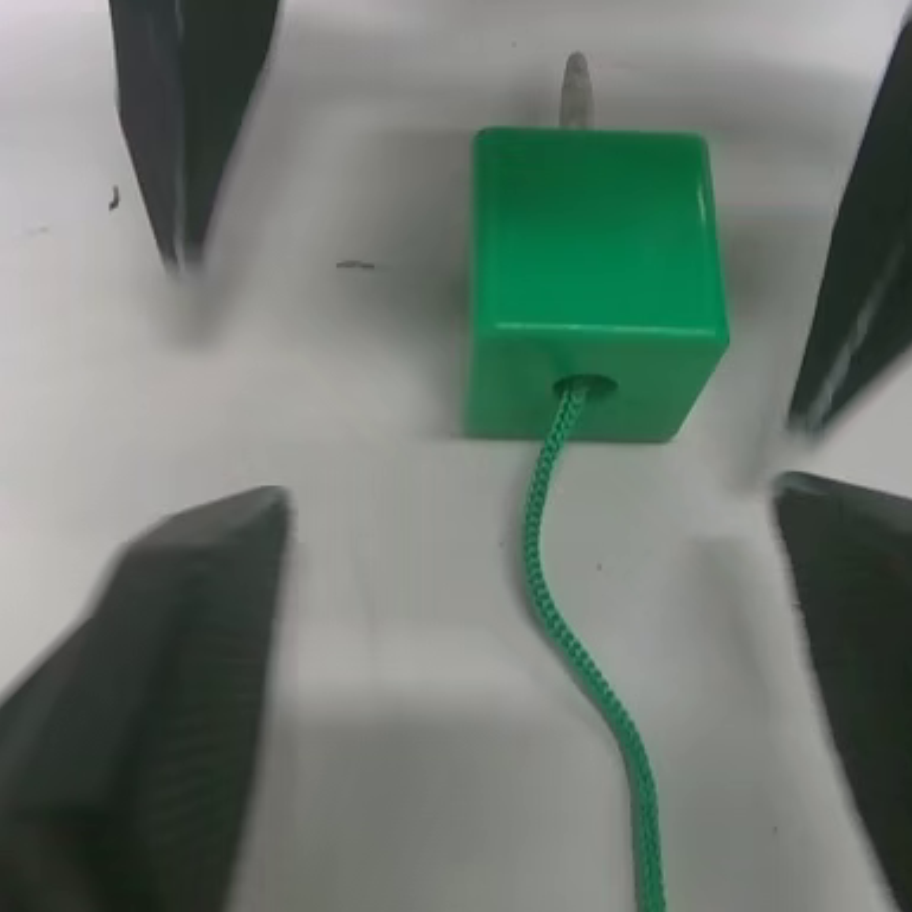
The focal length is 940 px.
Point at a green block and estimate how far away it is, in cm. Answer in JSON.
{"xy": [595, 245], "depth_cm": 10.5}
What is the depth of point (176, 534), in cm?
7.8
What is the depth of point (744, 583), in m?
0.11
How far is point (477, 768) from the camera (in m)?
0.10
